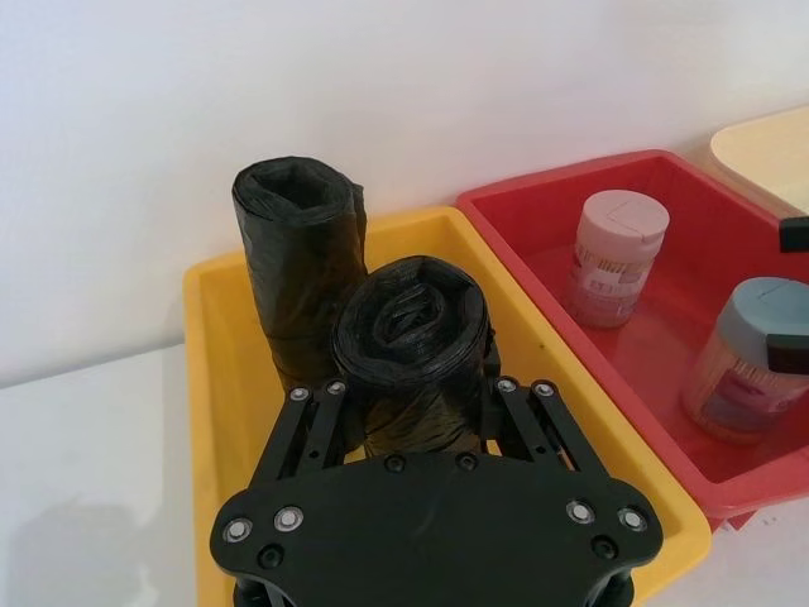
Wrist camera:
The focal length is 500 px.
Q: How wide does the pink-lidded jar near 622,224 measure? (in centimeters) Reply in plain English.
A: The width across the pink-lidded jar near 622,224 works out to 4.8 centimeters.
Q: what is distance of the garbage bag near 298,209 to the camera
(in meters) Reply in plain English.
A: Looking through the camera, the garbage bag near 298,209 is about 0.182 meters away.
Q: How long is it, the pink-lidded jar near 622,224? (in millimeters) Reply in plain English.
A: The longest visible dimension of the pink-lidded jar near 622,224 is 93 millimeters.
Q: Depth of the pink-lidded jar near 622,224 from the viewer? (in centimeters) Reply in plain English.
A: From the lens, the pink-lidded jar near 622,224 is about 30.3 centimeters away.
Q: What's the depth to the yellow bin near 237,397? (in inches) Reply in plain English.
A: From the lens, the yellow bin near 237,397 is about 11.7 inches away.
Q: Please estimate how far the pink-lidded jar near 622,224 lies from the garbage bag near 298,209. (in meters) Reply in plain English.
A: Straight-line distance, the pink-lidded jar near 622,224 to the garbage bag near 298,209: 0.211 meters.
